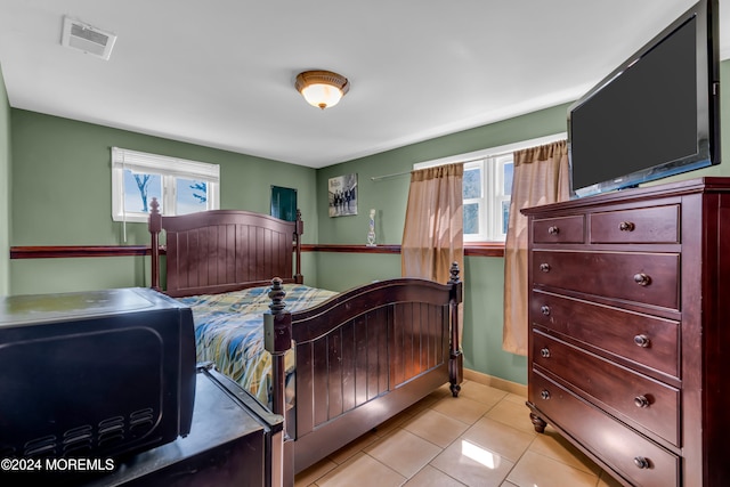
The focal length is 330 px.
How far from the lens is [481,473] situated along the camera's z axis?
5.58ft

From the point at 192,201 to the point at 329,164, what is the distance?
1.76 m

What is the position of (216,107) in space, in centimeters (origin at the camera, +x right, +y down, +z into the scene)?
(-117, -107, 259)

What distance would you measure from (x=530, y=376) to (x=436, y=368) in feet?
2.17

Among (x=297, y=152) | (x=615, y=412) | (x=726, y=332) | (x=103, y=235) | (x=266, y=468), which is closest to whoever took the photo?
(x=266, y=468)

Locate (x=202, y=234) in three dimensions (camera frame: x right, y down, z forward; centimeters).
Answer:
(-164, -9, 331)

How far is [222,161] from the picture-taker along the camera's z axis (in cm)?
369

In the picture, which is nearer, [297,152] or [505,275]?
[505,275]

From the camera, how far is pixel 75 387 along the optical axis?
21.9 inches

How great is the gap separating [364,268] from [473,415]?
2038 millimetres

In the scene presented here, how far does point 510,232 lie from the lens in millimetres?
2631

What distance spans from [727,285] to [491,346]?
1.85 meters

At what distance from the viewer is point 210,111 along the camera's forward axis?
2.65 meters

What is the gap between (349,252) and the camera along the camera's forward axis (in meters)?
4.12

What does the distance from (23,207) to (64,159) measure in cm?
49

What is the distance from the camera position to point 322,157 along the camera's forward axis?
410cm

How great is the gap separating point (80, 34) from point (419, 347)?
8.65 feet

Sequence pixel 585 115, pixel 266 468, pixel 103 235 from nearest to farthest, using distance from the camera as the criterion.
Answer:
pixel 266 468
pixel 585 115
pixel 103 235

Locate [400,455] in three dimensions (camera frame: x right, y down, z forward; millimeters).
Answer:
(204, 1204, 1860)

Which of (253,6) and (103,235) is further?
(103,235)

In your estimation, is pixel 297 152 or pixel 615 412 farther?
pixel 297 152

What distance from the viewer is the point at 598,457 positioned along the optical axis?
154 cm

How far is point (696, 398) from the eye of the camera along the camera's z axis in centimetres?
116
